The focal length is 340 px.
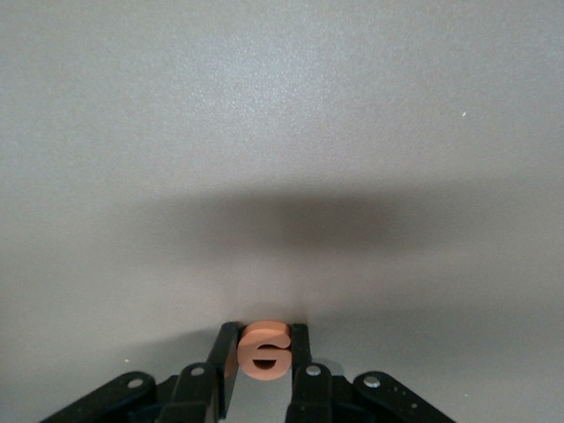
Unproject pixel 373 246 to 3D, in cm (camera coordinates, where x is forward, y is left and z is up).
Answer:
(14.5, -3.7, -1.3)

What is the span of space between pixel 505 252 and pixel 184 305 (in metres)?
0.141

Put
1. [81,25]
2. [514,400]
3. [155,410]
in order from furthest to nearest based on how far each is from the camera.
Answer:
[514,400] > [81,25] > [155,410]

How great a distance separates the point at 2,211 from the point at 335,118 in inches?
5.80

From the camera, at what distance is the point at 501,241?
0.143 meters

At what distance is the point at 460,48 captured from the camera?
12.9 centimetres

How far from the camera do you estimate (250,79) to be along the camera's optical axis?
0.133 meters

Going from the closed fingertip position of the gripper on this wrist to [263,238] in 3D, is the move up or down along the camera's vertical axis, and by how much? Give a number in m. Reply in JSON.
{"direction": "up", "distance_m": 0.052}

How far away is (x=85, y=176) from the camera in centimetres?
14.3

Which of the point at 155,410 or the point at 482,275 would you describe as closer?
the point at 155,410

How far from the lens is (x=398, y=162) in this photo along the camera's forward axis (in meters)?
0.138

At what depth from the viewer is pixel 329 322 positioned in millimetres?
152

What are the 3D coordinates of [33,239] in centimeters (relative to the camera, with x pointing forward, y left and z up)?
(14.8, 11.0, -1.0)

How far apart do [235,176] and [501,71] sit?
112 mm

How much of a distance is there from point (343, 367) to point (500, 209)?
9.7cm

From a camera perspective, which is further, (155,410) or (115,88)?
(115,88)

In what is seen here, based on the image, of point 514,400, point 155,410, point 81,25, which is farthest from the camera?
point 514,400

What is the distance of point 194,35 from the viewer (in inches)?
5.15

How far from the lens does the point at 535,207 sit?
0.140 m

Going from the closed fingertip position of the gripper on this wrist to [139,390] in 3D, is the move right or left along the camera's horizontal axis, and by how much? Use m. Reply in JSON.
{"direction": "left", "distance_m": 0.035}

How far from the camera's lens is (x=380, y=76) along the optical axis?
0.132m

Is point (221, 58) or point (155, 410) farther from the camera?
point (221, 58)

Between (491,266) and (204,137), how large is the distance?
0.132m

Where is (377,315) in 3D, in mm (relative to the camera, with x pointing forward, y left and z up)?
(150, -41, -44)

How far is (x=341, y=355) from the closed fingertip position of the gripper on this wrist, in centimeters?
3.7

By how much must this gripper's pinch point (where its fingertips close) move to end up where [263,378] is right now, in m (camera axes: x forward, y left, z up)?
(-0.013, -0.001, -0.010)

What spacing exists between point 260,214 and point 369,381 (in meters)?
0.074
